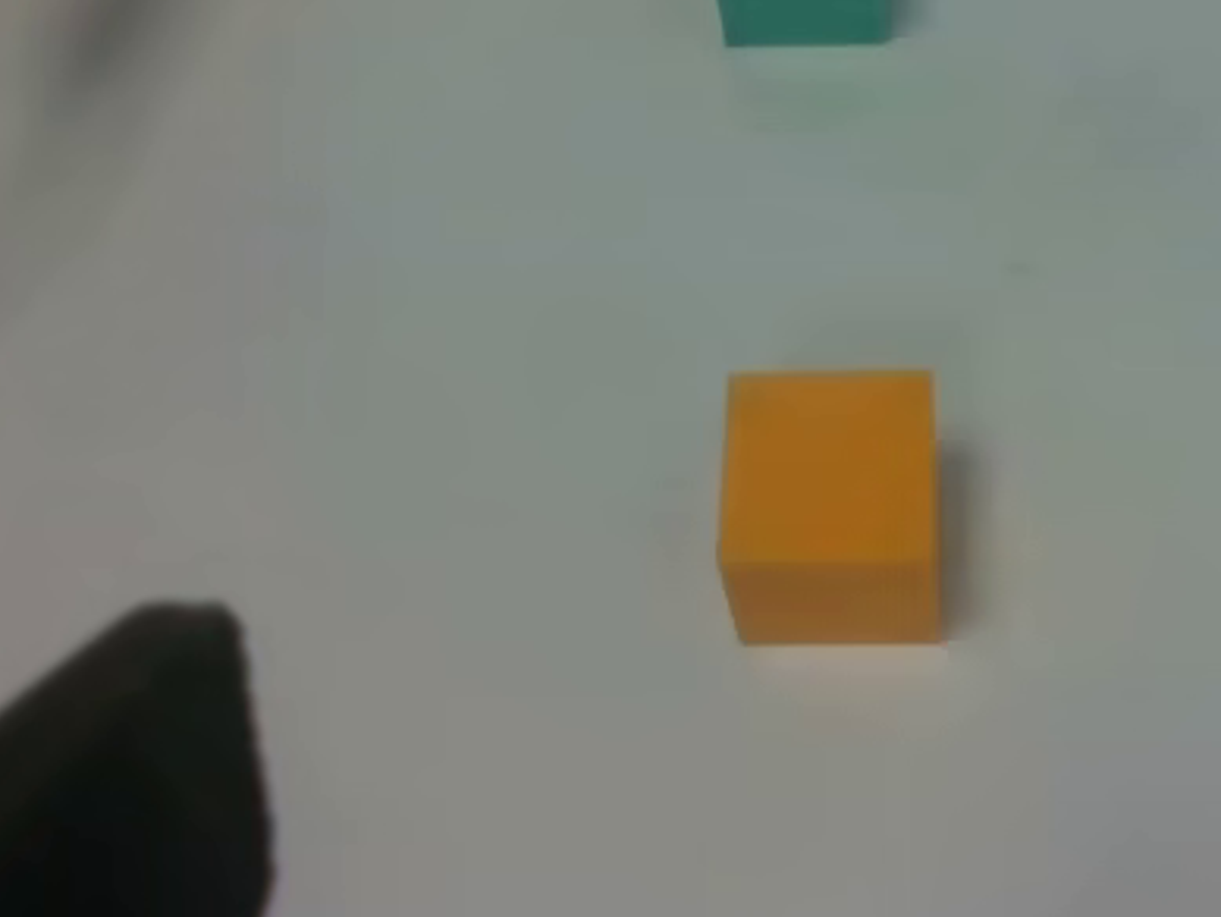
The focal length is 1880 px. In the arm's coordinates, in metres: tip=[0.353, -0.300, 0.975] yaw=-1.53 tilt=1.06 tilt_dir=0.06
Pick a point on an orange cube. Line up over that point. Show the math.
Orange cube: at (833, 507)
Spot straight below the gripper: below the picture
Error right in the picture ≈ -0.014 m
Error up in the picture ≈ 0.122 m
Picture right, in the arm's axes = (cos(yaw), sin(yaw)) = (cos(-1.53), sin(-1.53)) = (0.041, -0.999)
Picture up, in the arm's axes = (-sin(yaw), cos(yaw)) = (0.999, 0.041)
Move = error right × picture right + error up × picture up = -0.014 × (0.041, -0.999) + 0.122 × (0.999, 0.041) = (0.121, 0.019) m
New position = tip + move = (0.353, -0.300) + (0.121, 0.019) = (0.474, -0.281) m
Distance to move = √(0.121² + 0.019²) = 0.122 m
Lined up already (within 0.02 m)? 0.122 ≥ 0.02, so no
